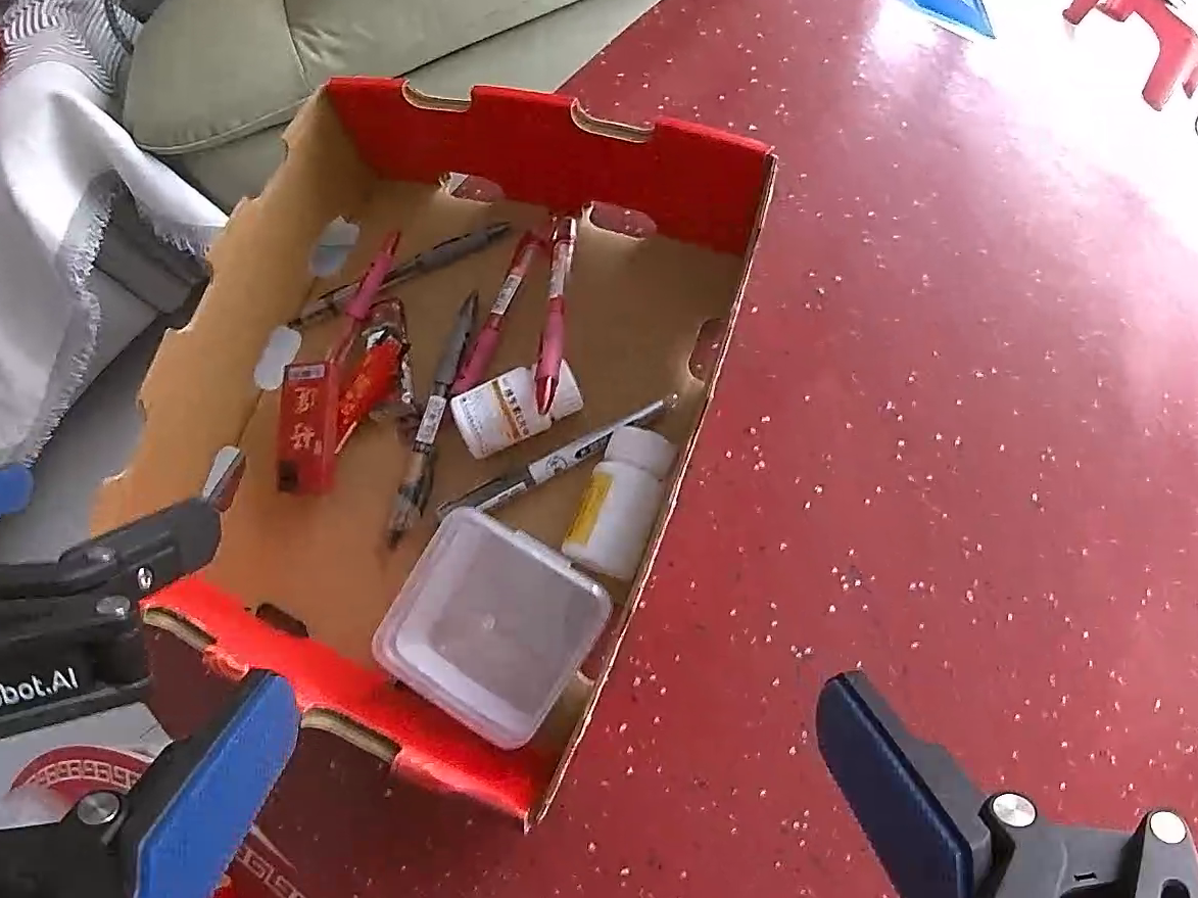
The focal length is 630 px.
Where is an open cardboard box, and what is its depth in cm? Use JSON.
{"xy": [548, 122], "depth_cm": 26.4}
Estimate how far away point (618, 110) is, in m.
0.35
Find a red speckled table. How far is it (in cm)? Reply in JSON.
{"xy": [957, 407], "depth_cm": 28.7}
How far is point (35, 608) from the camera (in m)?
0.09
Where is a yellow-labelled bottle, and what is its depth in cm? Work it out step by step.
Pixel: (620, 499)
Endpoints: (586, 487), (658, 516)
Span in pixels = √((658 − 586)² + (516 − 487)²) = 78 px
Physical span ≈ 3.3 cm
Depth = focal length × physical span / span in pixels = 630 × 3.3 / 78 = 26.7 cm
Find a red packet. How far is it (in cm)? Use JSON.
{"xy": [307, 429], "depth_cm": 30.4}
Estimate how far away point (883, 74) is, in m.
0.33
